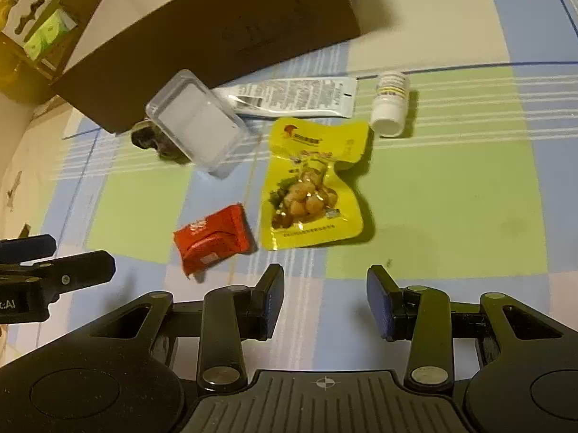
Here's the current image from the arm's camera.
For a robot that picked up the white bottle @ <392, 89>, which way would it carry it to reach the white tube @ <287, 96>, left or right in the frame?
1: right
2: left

2: left

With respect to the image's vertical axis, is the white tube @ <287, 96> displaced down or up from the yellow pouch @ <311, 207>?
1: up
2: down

1: up

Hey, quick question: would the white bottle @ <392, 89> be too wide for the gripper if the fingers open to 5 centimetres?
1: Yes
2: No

2: No

